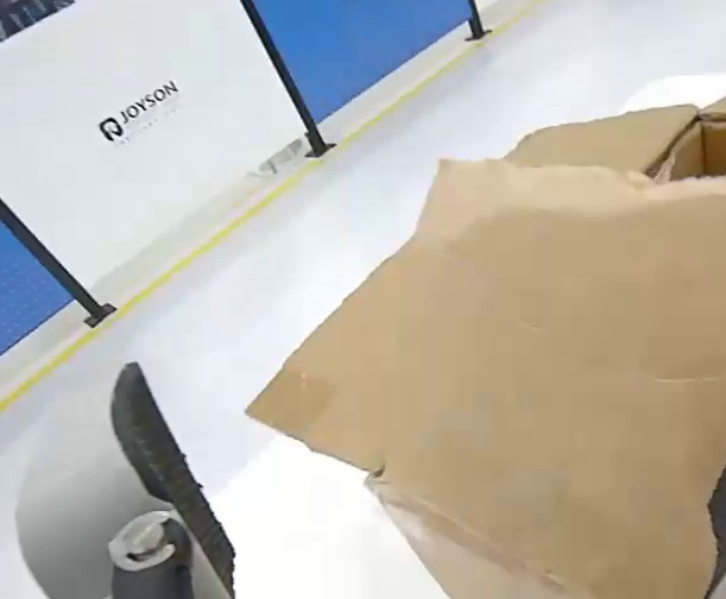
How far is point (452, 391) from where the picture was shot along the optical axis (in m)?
0.236

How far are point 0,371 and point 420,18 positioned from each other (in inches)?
113.79

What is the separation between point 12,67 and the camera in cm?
246.2

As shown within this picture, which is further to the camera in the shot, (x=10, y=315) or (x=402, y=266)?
(x=10, y=315)

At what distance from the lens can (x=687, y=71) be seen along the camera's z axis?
2.397 m

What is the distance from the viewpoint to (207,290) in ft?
8.312

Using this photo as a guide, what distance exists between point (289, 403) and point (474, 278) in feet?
0.360

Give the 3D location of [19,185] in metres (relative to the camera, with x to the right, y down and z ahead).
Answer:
(-1.362, -0.443, 2.543)

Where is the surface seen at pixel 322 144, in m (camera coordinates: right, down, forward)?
(-0.205, -0.817, 3.254)

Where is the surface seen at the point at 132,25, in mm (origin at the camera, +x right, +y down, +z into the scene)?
(-949, -1130, 2681)

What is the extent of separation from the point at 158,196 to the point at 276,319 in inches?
43.79

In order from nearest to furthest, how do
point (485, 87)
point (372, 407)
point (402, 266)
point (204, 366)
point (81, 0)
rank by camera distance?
point (372, 407), point (402, 266), point (204, 366), point (81, 0), point (485, 87)

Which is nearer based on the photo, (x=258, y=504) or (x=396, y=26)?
(x=258, y=504)

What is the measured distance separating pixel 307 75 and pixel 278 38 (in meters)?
0.217

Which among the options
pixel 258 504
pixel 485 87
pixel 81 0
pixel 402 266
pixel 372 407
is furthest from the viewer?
pixel 485 87

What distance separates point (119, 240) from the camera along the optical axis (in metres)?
2.810

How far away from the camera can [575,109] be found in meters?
2.523

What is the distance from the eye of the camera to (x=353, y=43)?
334.5 centimetres

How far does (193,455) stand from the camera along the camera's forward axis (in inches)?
66.88

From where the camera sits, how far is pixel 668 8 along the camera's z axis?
3062mm

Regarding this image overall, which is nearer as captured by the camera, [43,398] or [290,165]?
[43,398]

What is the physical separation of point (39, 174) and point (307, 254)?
3.716ft

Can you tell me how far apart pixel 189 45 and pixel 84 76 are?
47.6 cm
